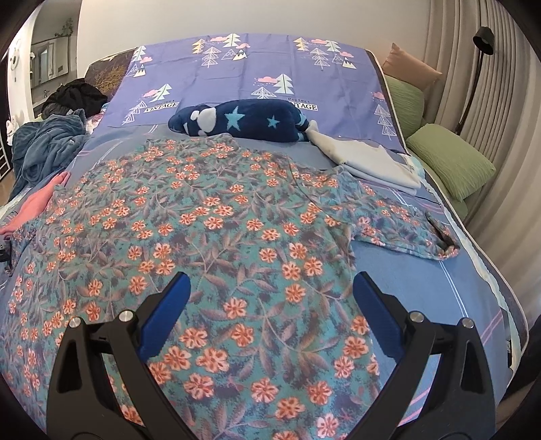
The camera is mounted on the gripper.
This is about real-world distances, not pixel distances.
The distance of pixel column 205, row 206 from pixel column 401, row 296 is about 0.25 m.
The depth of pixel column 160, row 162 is 0.32 m.
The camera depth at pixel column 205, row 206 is 0.24 m.
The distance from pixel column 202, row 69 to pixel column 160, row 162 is 0.85 m.
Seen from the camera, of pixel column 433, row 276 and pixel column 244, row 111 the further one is pixel column 244, row 111.
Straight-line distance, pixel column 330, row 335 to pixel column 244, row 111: 0.45 m.
